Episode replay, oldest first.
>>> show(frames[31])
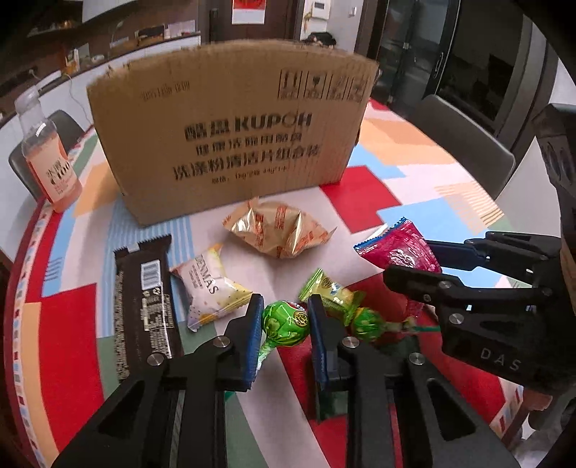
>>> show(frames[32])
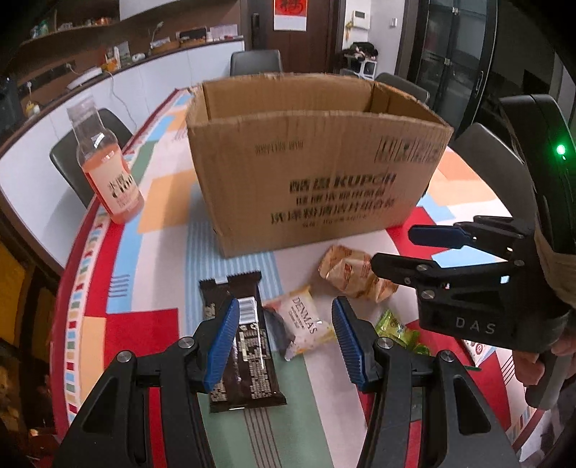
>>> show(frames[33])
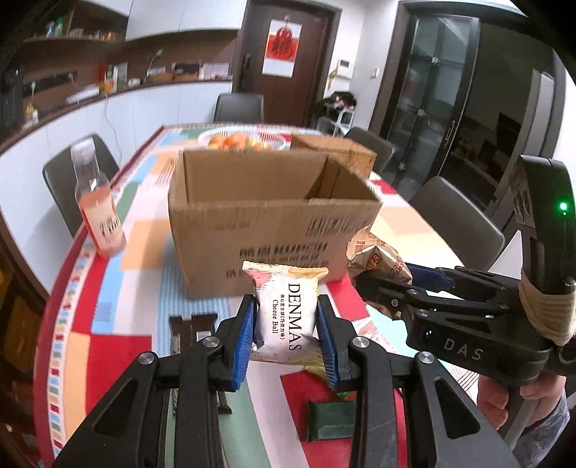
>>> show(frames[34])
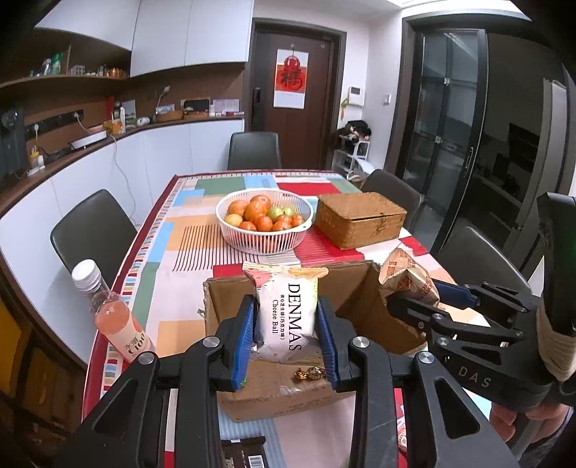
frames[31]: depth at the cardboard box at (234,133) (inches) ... 6.0
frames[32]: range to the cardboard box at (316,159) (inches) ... 6.0
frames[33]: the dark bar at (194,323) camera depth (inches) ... 9.4
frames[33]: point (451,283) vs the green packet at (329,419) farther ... green packet at (329,419)
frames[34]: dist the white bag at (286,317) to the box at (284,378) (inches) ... 9.9
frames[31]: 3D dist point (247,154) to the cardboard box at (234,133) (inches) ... 1.0
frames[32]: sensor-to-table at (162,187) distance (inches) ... 12.4
